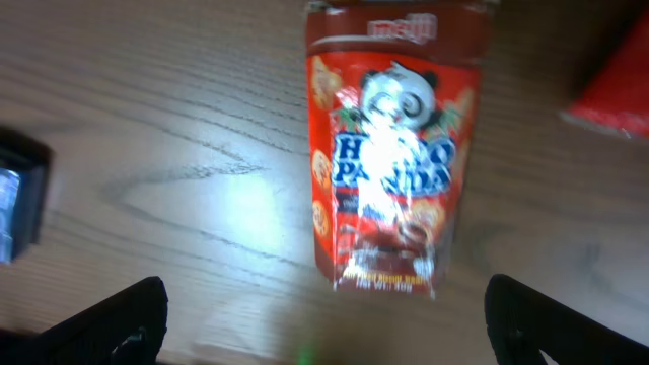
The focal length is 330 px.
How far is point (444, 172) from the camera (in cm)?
14.7
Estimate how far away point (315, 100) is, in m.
0.150
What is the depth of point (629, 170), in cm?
18.5
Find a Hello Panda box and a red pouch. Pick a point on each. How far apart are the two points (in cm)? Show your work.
Hello Panda box: pixel (395, 51), depth: about 12.8 cm
Red pouch: pixel (611, 107), depth: about 15.3 cm
Difference in the image plane: about 10.9 cm
Depth difference = 15.3 - 12.8 = 2.5 cm
Straight-line distance = sqrt(difference in the image plane^2 + depth difference^2) = sqrt(10.9^2 + 2.5^2) = 11.2 cm
